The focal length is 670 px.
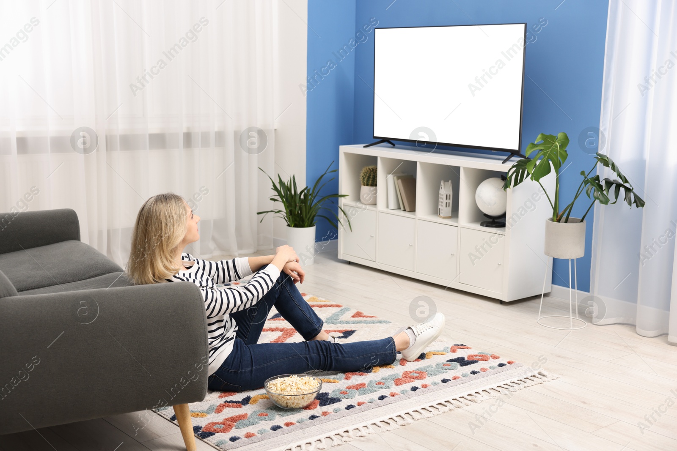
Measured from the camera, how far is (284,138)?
16.5 feet

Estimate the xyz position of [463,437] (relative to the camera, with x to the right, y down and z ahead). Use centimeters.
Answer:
(42, 70, 223)

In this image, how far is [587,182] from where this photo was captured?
3340mm

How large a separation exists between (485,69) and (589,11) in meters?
0.61

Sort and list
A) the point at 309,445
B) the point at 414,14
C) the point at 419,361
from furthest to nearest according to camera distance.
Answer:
the point at 414,14 → the point at 419,361 → the point at 309,445

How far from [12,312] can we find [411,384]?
1479mm

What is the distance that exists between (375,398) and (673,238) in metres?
1.72

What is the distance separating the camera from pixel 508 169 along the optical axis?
141 inches

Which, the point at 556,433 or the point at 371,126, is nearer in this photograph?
the point at 556,433

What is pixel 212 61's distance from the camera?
15.1ft

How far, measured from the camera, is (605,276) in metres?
3.43

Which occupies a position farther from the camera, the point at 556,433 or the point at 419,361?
the point at 419,361

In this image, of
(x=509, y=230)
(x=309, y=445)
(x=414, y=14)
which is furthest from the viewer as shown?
(x=414, y=14)

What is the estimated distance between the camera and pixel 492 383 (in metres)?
2.65

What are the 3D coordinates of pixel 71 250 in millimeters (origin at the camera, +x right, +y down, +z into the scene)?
(-1205, 111, 3035)

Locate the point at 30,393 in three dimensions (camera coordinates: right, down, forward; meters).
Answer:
(-0.80, 0.44, 1.75)

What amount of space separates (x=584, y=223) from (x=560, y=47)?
106cm

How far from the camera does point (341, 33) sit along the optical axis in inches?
195

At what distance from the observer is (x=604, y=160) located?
10.6ft

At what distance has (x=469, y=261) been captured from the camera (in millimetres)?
3869

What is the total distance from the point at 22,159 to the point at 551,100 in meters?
3.10

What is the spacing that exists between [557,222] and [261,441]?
6.38ft

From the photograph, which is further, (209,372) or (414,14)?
(414,14)
